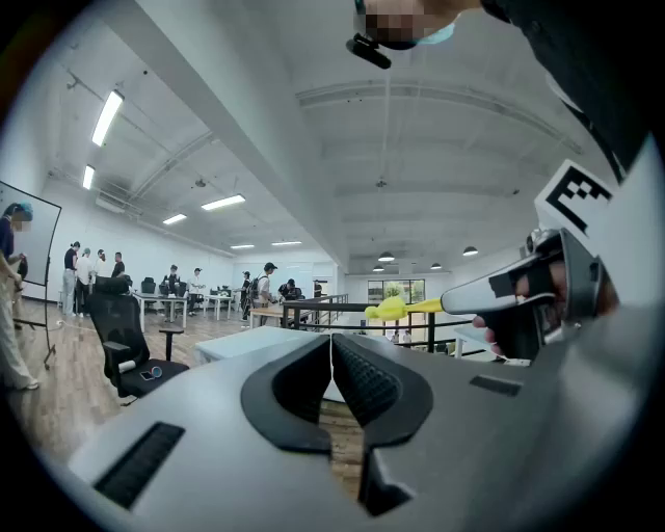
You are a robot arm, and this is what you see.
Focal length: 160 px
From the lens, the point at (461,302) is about 0.12 m away.
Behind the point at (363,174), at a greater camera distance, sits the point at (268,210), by 1.35 m.
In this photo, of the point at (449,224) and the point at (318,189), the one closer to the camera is the point at (318,189).
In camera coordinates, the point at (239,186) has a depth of 3.24 m.
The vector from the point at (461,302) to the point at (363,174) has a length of 3.62 m.
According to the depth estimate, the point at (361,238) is 6.37 m from the camera.
